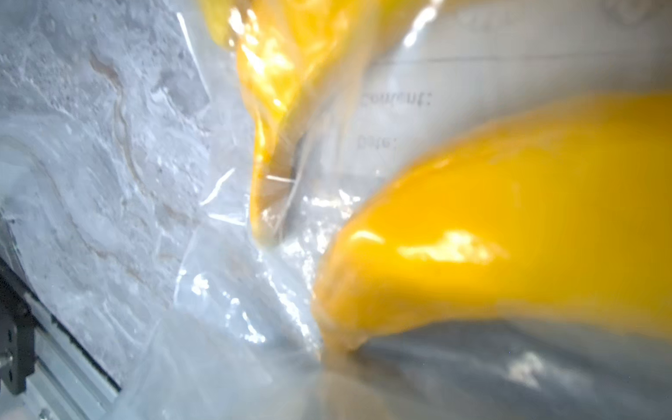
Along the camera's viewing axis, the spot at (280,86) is 87 mm out.
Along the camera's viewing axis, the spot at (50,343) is 224 mm out.
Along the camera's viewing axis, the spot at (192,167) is 127 mm out.
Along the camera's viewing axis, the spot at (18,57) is 191 mm out.
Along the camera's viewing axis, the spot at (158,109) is 132 mm out.
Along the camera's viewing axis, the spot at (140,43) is 132 mm out.
